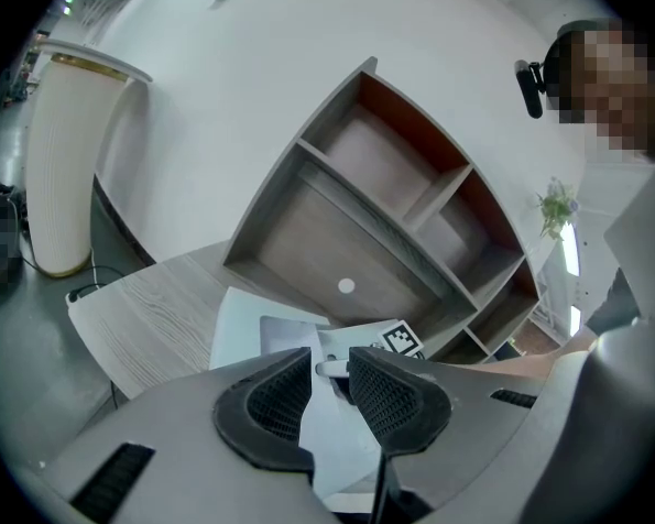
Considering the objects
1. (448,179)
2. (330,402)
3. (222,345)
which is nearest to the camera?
(222,345)

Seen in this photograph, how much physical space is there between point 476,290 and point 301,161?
610 millimetres

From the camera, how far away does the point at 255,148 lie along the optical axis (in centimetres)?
41.0

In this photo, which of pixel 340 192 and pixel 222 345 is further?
pixel 340 192

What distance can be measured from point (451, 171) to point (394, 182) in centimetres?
14.9

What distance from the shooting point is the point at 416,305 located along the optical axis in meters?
0.511

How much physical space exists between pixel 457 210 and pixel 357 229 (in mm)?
309

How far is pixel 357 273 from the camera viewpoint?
494 mm

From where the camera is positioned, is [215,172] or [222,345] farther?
[215,172]

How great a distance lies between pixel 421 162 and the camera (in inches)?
15.23

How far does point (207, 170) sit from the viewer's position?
436mm

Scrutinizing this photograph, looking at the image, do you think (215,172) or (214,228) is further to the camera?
(214,228)

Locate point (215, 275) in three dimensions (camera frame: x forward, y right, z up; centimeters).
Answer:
(33.5, -25.5, -3.0)

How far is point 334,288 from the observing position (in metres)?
0.516

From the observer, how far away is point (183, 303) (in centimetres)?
23.5

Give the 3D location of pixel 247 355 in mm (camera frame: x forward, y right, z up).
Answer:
(200, -112, -130)

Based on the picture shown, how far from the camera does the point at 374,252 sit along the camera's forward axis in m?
0.468

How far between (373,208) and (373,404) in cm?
37.9

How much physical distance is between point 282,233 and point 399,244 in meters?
0.335

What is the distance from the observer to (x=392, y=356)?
87mm

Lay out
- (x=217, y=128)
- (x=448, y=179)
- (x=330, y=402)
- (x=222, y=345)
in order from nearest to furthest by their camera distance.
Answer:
(x=222, y=345) < (x=330, y=402) < (x=448, y=179) < (x=217, y=128)

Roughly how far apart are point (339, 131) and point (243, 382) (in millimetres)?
521

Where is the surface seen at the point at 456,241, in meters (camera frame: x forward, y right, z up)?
(0.437, 0.394, 0.065)
